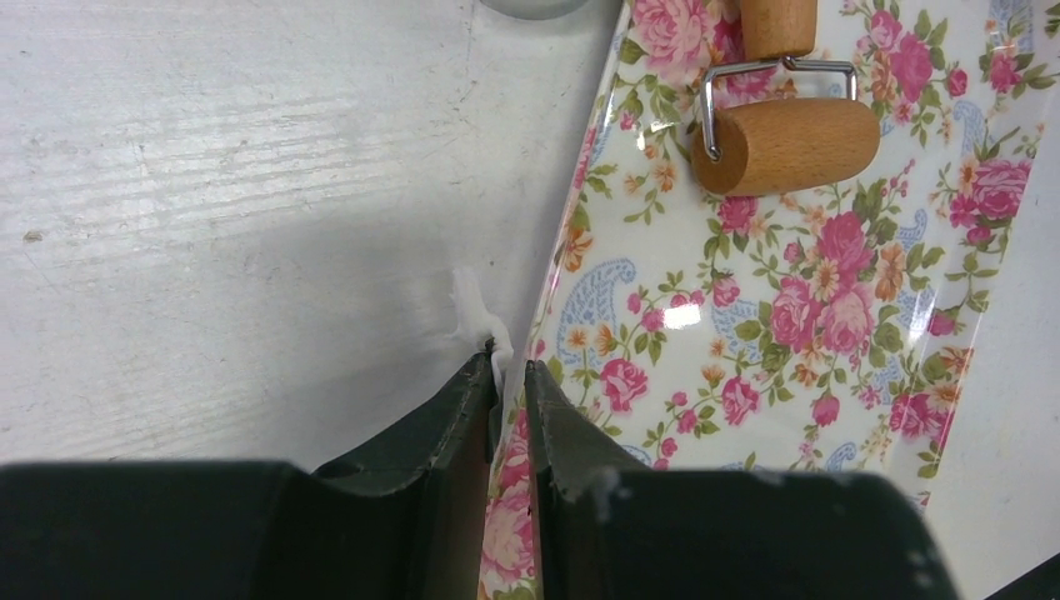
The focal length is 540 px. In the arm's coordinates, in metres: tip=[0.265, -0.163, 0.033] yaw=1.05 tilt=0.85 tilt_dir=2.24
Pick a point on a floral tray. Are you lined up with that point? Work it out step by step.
Floral tray: pixel (753, 336)
Going straight down, the gripper lands at: (482, 352)
Offset right in the image ≈ 0.106 m
Offset up in the image ≈ 0.000 m
Image right, in the arm's axes = (cos(yaw), sin(yaw)) = (cos(1.05), sin(1.05)) = (0.498, 0.867)
Image up, in the arm's axes = (-sin(yaw), cos(yaw)) = (-0.867, 0.498)
Move = offset right · image right + offset up · image up = 0.106 · (0.498, 0.867) + 0.000 · (-0.867, 0.498) = (0.053, 0.092) m
New position = tip + move = (0.265, -0.163) + (0.053, 0.092) = (0.318, -0.071) m
Distance to move = √(0.053² + 0.092²) = 0.106 m
Lined up (within 0.02 m)? 0.106 ≥ 0.02, so no
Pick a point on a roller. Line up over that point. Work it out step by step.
Roller: pixel (774, 146)
Going straight down, the gripper lands at: (482, 352)
Offset right in the image ≈ 0.081 m
Offset up in the image ≈ 0.065 m
Image right, in the arm's axes = (cos(yaw), sin(yaw)) = (cos(1.05), sin(1.05)) = (0.498, 0.867)
Image up, in the arm's axes = (-sin(yaw), cos(yaw)) = (-0.867, 0.498)
Move = offset right · image right + offset up · image up = 0.081 · (0.498, 0.867) + 0.065 · (-0.867, 0.498) = (-0.016, 0.103) m
New position = tip + move = (0.265, -0.163) + (-0.016, 0.103) = (0.249, -0.060) m
Distance to move = √((-0.016)² + 0.103²) = 0.104 m
Already lined up (within 0.02 m)? 0.104 ≥ 0.02, so no
